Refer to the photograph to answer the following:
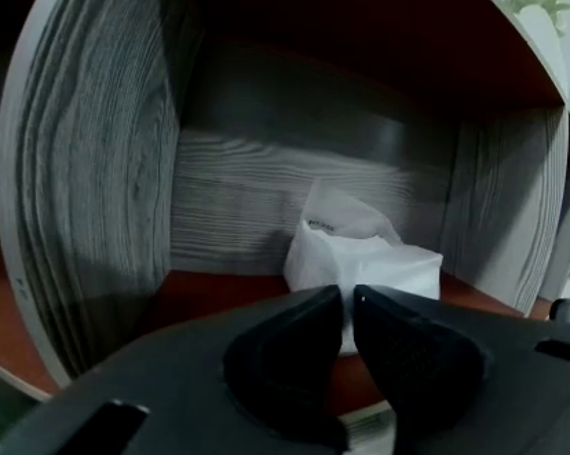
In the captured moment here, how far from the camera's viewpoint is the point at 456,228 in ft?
0.643

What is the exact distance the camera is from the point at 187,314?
13.9 cm

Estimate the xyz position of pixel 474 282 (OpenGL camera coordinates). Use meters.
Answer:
(0.203, -0.073, -0.171)

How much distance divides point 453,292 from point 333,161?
18.4cm

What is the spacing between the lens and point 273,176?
17.1 centimetres

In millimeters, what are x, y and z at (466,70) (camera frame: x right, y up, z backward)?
(131, 117, -88)

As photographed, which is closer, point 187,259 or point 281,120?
point 281,120

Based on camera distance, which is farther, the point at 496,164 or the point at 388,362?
the point at 496,164

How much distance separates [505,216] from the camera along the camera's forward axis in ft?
0.434

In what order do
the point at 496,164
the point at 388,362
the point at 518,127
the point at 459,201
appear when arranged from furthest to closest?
the point at 459,201, the point at 496,164, the point at 518,127, the point at 388,362

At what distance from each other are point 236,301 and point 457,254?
0.241 metres

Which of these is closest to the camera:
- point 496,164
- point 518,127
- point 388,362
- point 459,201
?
point 388,362

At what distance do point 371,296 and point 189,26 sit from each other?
0.642 ft

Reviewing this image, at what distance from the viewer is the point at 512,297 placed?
124 millimetres

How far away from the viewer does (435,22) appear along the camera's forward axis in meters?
0.060

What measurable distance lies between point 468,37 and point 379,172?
0.452 ft

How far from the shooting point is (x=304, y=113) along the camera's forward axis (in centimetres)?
15.8

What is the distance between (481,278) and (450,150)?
15.8 centimetres

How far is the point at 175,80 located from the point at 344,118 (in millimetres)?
138

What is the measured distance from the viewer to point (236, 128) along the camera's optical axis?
156mm

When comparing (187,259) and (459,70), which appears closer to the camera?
(459,70)

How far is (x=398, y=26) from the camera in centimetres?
7.6

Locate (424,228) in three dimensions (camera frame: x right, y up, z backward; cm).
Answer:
(16.3, -0.7, -21.0)
